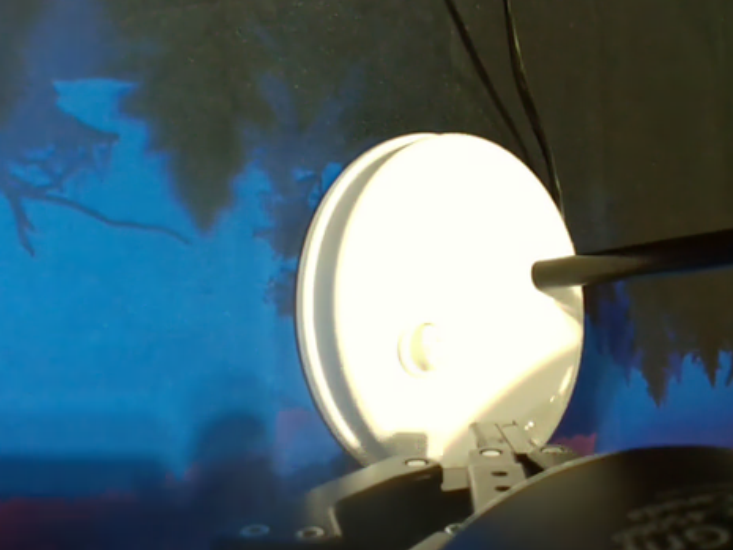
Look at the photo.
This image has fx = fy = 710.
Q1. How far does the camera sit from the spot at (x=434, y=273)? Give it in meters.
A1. About 0.266 meters.

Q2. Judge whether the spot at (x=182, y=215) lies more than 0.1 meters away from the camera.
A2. yes

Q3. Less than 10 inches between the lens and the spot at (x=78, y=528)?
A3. yes

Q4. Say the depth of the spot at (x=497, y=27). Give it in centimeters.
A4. 33.7 centimeters from the camera.

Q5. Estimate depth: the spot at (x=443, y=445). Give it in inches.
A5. It's about 10.4 inches away.

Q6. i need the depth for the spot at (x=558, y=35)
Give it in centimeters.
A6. 36.7 centimeters or so.

